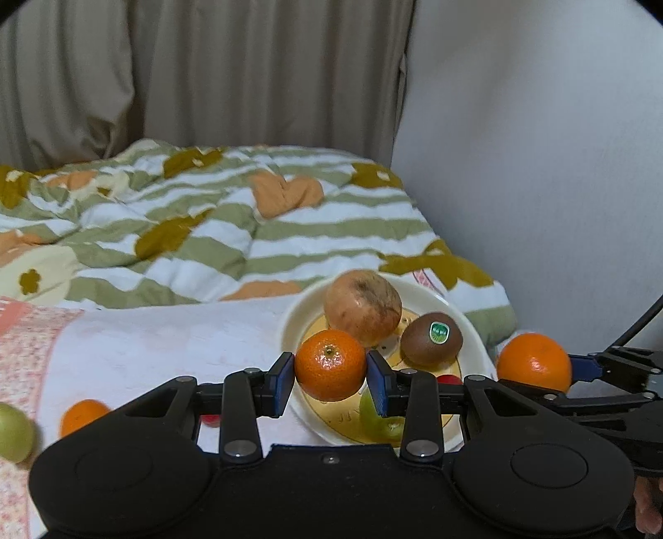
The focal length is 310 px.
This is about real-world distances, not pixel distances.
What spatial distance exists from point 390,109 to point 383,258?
851 mm

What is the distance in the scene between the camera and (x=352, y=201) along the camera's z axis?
866mm

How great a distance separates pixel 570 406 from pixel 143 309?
1.312 feet

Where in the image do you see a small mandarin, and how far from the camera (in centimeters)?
(330, 365), 13.7 centimeters

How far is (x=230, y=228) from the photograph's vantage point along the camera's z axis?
0.657m

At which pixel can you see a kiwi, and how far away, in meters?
[431,340], 0.267 meters

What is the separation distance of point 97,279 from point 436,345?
25.82 inches

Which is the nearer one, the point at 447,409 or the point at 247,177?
the point at 447,409

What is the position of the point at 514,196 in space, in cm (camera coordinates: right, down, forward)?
(48.3, -24.4, 69.4)

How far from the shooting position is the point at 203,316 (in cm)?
31.2

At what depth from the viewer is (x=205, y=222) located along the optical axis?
0.646m

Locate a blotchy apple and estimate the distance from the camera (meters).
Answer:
[363,307], 0.256 meters

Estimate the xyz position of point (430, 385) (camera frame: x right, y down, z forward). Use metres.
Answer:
(0.033, 0.032, 0.096)

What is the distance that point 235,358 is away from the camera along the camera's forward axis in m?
0.273

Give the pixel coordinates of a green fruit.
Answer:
(381,419)

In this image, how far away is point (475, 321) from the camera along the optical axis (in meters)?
0.498

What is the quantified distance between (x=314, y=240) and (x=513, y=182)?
0.549 m

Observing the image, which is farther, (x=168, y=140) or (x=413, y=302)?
(x=168, y=140)

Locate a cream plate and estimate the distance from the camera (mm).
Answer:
(290, 328), 275 mm

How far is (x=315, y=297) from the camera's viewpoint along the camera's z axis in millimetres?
303

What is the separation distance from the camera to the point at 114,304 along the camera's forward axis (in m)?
0.494

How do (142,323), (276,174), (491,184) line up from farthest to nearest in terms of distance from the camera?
(276,174) → (491,184) → (142,323)
